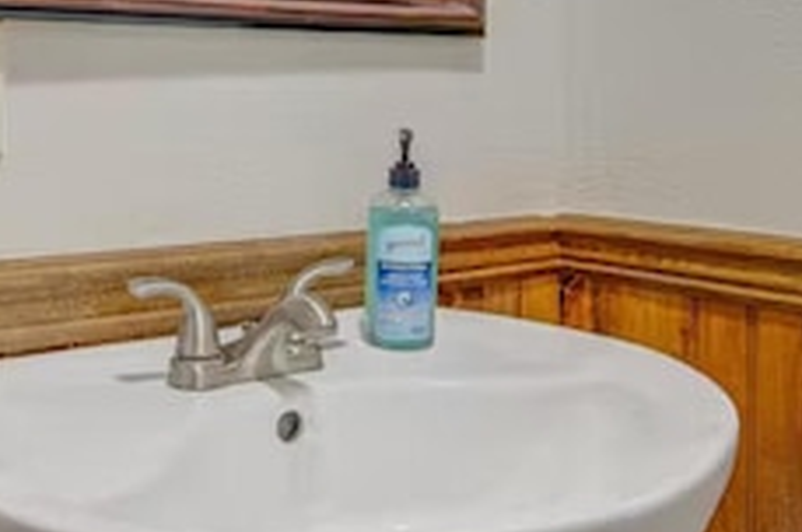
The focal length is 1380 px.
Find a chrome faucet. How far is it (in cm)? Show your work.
Location: (257, 341)
Endpoints: (176, 344), (337, 320)
Span in the image = sqrt((337 - 176)^2 + (344 - 320)^2) = 163 px
Physical span: about 12.6 cm
Distance from the camera = focal length * physical span / span in the image = 1380 * 12.6 / 163 = 106.7 cm
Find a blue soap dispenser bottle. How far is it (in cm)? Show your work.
Location: (401, 260)
Endpoints: (397, 348), (408, 127)
Span in the image = sqrt((408 - 397)^2 + (348 - 127)^2) = 221 px
Physical span: about 18.5 cm
Distance from the camera = focal length * physical span / span in the image = 1380 * 18.5 / 221 = 115.5 cm
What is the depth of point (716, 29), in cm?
131.0
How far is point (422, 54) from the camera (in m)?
1.34
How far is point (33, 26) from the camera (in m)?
1.10
